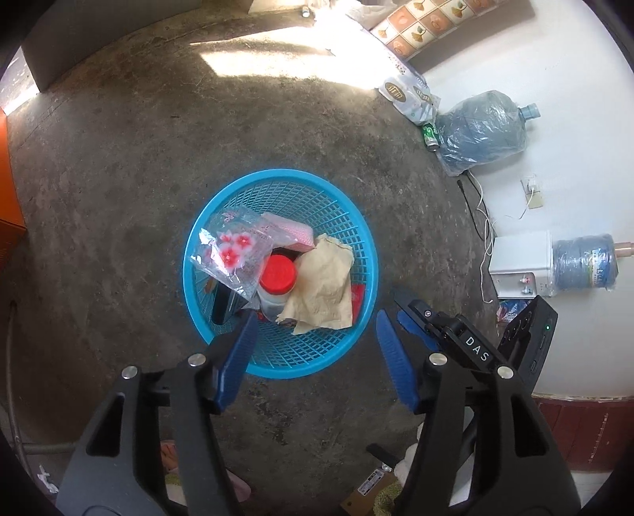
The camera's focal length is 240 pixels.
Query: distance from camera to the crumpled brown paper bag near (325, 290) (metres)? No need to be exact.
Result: 0.29 m.
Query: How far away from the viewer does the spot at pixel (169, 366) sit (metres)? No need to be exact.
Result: 0.37 m.
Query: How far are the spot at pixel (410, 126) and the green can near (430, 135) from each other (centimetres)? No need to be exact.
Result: 9 cm.
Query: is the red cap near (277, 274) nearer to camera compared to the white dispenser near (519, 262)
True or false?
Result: True.
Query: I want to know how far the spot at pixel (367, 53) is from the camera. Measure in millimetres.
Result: 607 mm.
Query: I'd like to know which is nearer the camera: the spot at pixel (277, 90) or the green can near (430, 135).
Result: The spot at pixel (277, 90).
